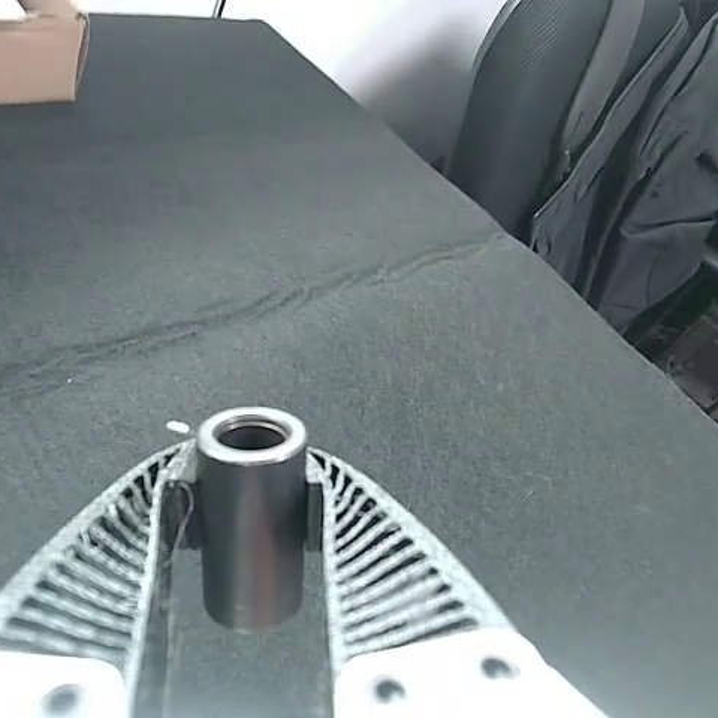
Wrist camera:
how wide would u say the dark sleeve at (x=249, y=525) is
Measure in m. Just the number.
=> 0.020
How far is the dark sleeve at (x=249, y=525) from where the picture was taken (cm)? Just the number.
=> 12.0
